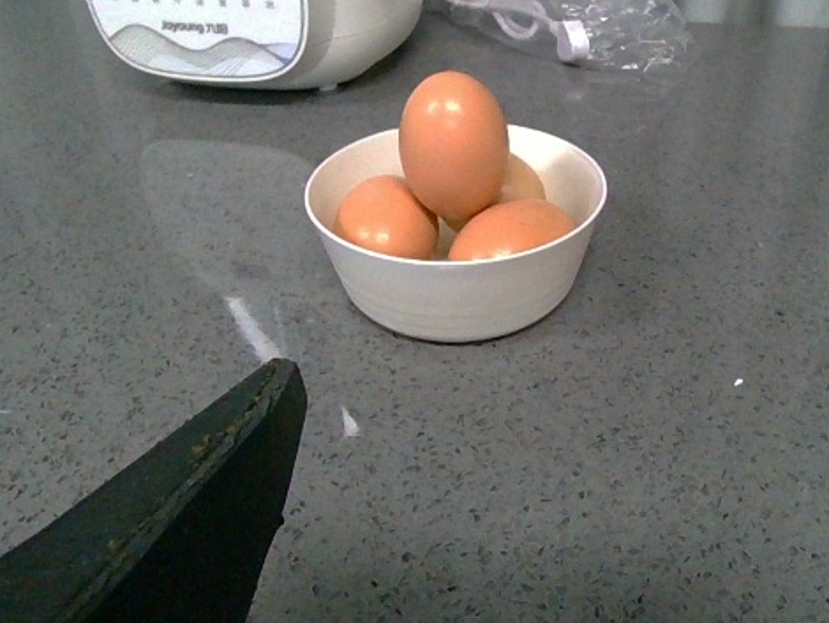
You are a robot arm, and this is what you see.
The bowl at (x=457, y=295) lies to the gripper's left.
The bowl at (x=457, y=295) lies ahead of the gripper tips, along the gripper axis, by 4.9 in.
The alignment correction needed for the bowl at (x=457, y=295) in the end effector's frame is 1.2 in to the left and 3.0 in down.
